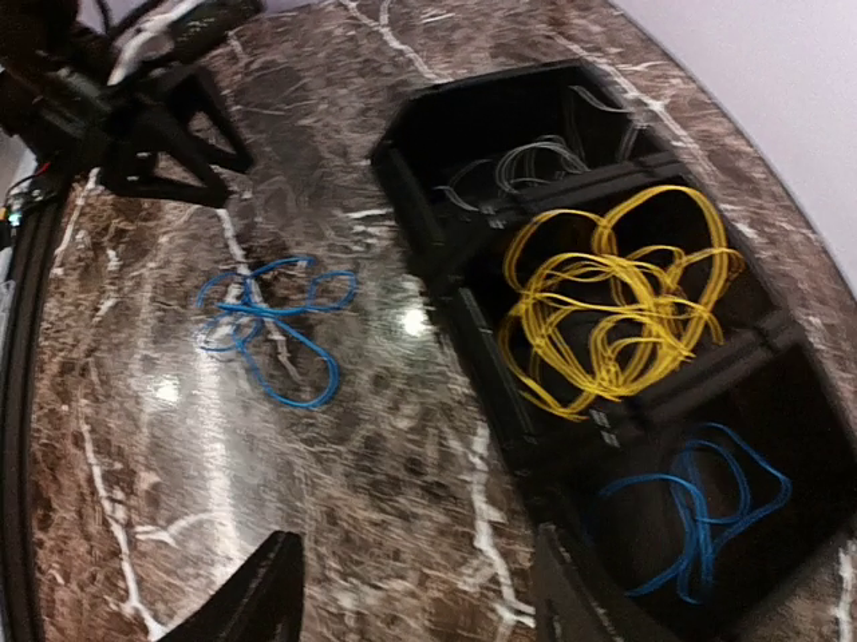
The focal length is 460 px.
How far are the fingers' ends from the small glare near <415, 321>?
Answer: About 208 millimetres
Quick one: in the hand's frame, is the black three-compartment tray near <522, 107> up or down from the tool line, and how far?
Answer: Up by 98 millimetres
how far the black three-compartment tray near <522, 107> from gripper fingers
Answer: About 318 millimetres
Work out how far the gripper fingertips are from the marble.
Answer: About 238 millimetres
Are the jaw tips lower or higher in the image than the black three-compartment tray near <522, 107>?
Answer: Lower
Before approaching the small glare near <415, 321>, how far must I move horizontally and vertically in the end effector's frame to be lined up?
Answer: Left by 1 millimetre, then down by 40 millimetres
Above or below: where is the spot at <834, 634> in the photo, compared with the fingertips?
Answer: Below
